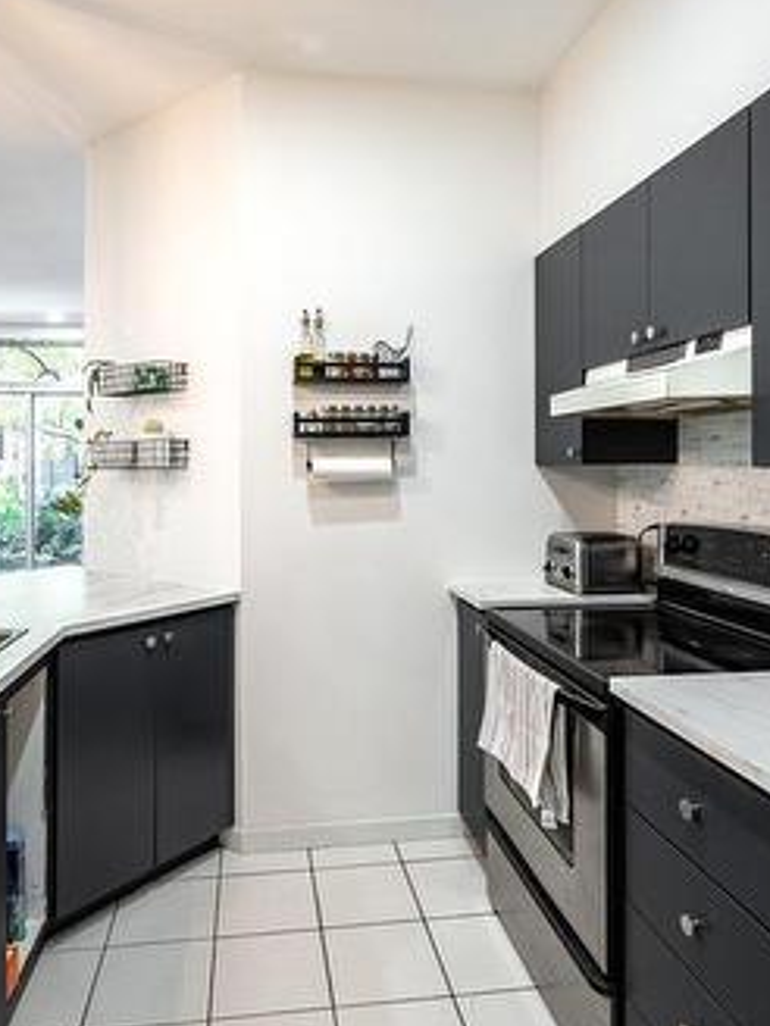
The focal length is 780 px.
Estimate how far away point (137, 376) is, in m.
2.863
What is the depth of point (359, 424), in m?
2.664
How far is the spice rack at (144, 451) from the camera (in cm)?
288.9
